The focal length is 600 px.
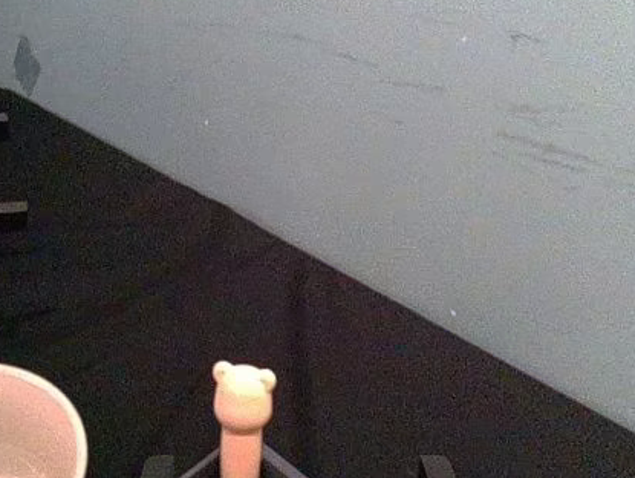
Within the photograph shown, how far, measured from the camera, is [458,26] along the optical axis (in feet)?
1.348

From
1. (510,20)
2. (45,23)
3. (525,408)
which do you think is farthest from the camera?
(45,23)

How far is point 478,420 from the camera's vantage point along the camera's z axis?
0.403 metres

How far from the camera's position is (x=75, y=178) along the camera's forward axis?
61.8cm

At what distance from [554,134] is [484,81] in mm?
57

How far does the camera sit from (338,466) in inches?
14.11

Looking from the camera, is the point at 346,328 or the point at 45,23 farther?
the point at 45,23

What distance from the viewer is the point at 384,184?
1.597 feet

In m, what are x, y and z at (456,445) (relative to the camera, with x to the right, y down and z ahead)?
(0.089, 0.132, 0.384)

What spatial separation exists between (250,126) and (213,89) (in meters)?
0.054

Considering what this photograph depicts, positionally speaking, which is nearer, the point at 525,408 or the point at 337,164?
the point at 525,408

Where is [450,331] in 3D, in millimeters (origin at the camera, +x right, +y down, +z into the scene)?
(107, 76, 493)

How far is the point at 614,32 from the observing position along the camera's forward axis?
1.177 feet

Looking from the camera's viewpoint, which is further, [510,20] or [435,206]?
[435,206]

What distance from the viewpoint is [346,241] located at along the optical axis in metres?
0.531

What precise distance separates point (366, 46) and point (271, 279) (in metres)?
0.197

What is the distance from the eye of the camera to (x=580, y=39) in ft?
1.212

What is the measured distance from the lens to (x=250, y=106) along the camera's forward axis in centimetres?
54.9

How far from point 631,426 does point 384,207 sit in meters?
0.236

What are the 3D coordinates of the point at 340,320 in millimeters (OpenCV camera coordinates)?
(18, 65, 473)

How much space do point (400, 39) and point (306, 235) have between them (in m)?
0.193

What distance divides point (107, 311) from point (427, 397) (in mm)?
243

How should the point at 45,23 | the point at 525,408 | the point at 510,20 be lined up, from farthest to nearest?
the point at 45,23 > the point at 525,408 > the point at 510,20
